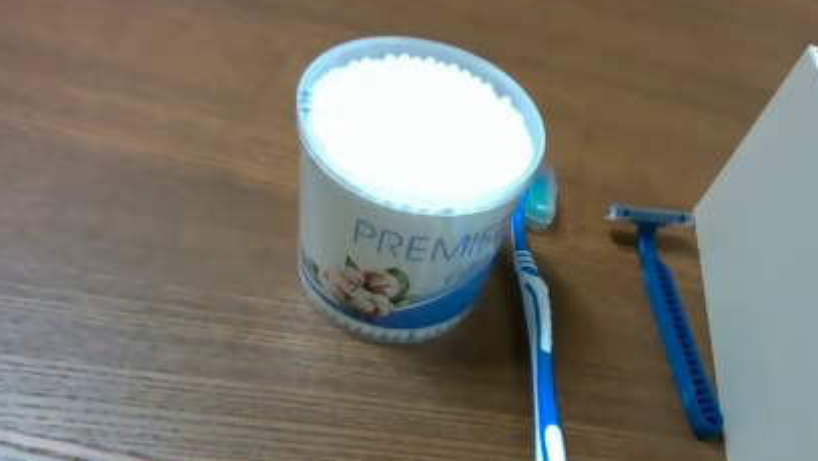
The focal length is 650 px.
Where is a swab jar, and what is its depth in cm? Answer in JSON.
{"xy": [418, 121], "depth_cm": 21.0}
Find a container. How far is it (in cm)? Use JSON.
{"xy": [395, 255], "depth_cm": 20.6}
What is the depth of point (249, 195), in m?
0.276
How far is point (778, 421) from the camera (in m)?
0.228
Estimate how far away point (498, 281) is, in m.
0.282
